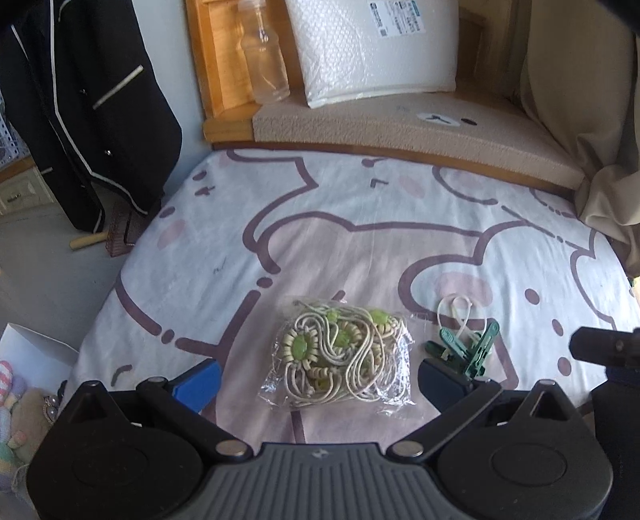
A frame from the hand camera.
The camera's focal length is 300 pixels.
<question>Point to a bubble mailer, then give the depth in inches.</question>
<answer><372, 48>, 12.9 inches</answer>
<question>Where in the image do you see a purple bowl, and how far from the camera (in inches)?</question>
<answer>no purple bowl visible</answer>
